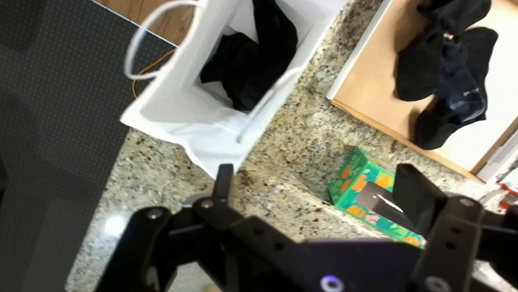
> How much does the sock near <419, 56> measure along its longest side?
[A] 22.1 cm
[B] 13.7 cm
[B] 13.7 cm
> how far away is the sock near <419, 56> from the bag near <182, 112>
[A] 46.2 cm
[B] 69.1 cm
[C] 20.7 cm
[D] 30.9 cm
[A] 46.2 cm
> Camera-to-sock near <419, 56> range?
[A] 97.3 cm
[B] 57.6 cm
[B] 57.6 cm
